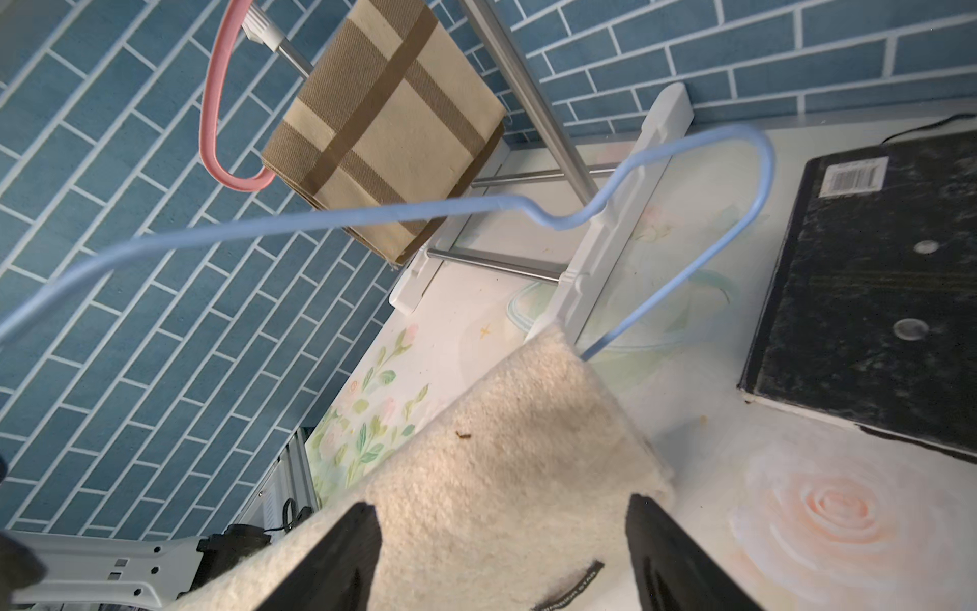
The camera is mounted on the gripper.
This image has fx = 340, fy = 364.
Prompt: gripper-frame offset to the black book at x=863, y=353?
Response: 24.2 centimeters right; 3.3 centimeters down; 13.2 centimeters forward

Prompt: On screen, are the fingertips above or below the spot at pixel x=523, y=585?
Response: above

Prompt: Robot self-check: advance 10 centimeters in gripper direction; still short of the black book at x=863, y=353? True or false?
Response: true

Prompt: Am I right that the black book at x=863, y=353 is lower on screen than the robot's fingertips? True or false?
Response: false

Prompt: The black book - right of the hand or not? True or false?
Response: true

